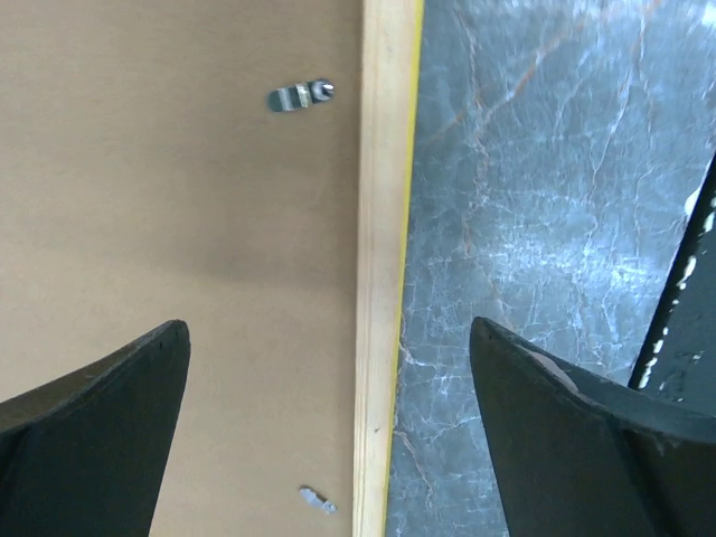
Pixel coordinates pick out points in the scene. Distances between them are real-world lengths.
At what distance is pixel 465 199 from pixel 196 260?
140 millimetres

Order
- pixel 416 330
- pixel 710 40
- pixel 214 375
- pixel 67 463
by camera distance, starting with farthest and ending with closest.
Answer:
pixel 214 375 > pixel 416 330 > pixel 710 40 > pixel 67 463

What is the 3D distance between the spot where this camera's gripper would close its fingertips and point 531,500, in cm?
7.1

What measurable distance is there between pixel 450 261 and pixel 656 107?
0.11 meters

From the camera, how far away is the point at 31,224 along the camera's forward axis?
262 millimetres

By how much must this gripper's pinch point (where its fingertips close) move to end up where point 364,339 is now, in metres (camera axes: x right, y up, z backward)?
(0.012, -0.016, -0.092)

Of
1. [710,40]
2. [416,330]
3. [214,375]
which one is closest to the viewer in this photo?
[710,40]

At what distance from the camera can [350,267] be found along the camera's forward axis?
0.24 meters

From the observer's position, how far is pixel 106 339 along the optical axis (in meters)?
0.28

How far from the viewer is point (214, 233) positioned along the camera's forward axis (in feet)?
0.80

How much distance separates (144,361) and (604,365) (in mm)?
222

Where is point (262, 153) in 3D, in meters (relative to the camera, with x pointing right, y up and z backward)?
(-0.045, 0.054, -0.225)

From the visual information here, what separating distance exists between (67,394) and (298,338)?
0.565 ft

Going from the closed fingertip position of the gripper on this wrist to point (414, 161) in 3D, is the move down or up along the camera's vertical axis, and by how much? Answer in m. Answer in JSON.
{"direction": "up", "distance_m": 0.068}

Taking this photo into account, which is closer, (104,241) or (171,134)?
(171,134)

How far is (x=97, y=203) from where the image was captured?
250mm

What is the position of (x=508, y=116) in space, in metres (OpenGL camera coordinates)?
(0.065, 0.066, -0.214)

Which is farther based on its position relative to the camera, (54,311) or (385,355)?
(54,311)

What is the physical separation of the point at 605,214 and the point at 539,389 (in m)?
0.15

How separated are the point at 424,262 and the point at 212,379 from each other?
14.0 cm

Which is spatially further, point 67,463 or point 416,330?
point 416,330

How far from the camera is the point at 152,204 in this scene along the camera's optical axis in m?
0.24

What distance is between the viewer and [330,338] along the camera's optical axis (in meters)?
0.25

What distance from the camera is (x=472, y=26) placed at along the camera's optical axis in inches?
8.01

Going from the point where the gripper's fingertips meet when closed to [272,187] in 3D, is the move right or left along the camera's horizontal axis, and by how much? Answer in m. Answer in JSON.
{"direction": "left", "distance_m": 0.032}

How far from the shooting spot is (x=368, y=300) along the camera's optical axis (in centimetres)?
23.2

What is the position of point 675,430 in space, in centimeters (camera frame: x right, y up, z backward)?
(4.4, -2.3, -6.9)
